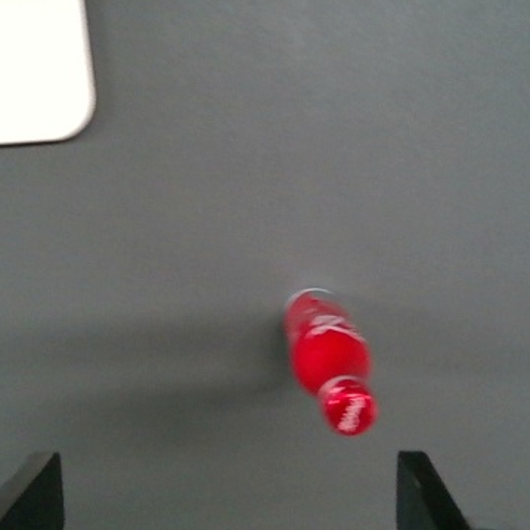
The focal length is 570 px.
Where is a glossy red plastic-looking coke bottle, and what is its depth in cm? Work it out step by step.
Position in the image: (329, 353)
Endpoints: (300, 381), (363, 340)
Size in pixels = √((363 - 300)² + (381 - 340)²) = 75 px
Actual size ≈ 4.8 cm
Depth = focal length · actual size / size in pixels = 570 · 4.8 / 75 = 36.5 cm
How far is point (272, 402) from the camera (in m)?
0.499
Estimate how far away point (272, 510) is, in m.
0.519
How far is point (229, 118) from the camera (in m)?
0.450
